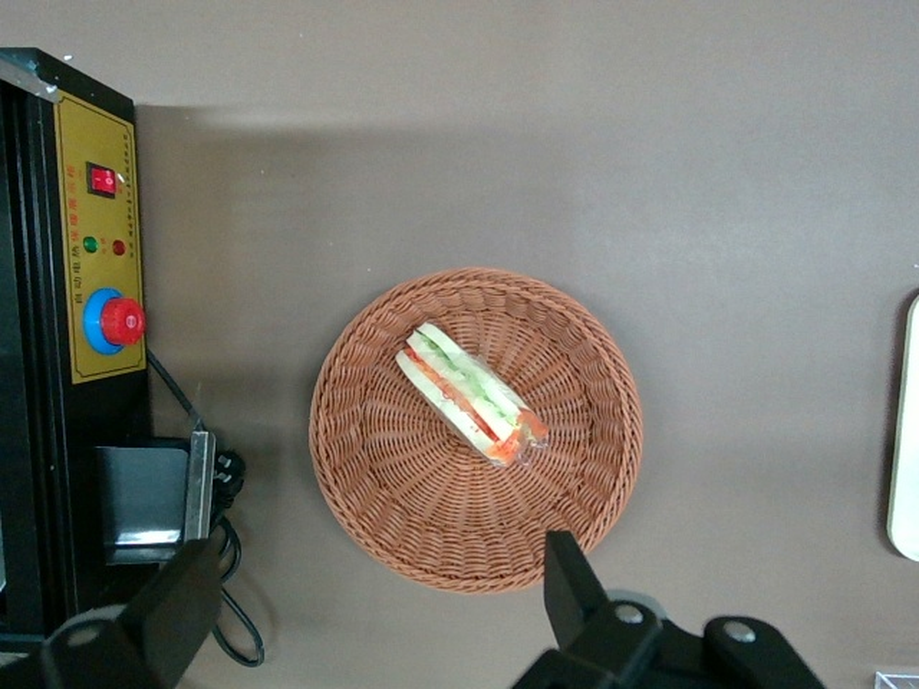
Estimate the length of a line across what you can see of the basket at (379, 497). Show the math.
Physical size ≈ 29.2 cm
Edges: (335, 515), (615, 342)
Apparent size = sqrt((615 - 335)^2 + (515 - 342)^2) = 329 px
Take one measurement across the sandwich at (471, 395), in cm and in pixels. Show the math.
Physical size ≈ 5.2 cm
Edges: (447, 419), (494, 373)
Apparent size = sqrt((494 - 447)^2 + (419 - 373)^2) = 66 px
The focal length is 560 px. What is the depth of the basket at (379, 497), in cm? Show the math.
Distance from the camera = focal length * physical size / apparent size = 560 * 29.2 / 329 = 49.7 cm
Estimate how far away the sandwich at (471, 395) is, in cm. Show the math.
Distance from the camera = focal length * physical size / apparent size = 560 * 5.2 / 66 = 44.1 cm
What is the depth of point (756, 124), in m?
0.50
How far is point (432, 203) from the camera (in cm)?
52.7
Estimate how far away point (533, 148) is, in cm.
51.7
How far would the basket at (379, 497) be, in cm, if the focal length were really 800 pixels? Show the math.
Distance from the camera = focal length * physical size / apparent size = 800 * 29.2 / 329 = 71.0 cm
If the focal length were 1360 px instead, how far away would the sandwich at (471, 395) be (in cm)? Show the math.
Distance from the camera = focal length * physical size / apparent size = 1360 * 5.2 / 66 = 107.2 cm
